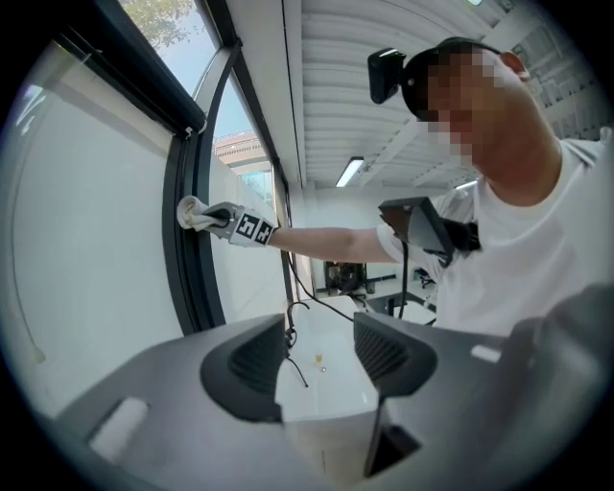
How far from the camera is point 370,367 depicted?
8.4 centimetres

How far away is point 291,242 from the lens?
0.375 m

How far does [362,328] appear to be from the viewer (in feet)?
0.320

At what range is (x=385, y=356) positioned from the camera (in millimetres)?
71

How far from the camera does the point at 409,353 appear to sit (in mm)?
53

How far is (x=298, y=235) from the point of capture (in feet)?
1.236

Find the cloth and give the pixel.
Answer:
(192, 213)
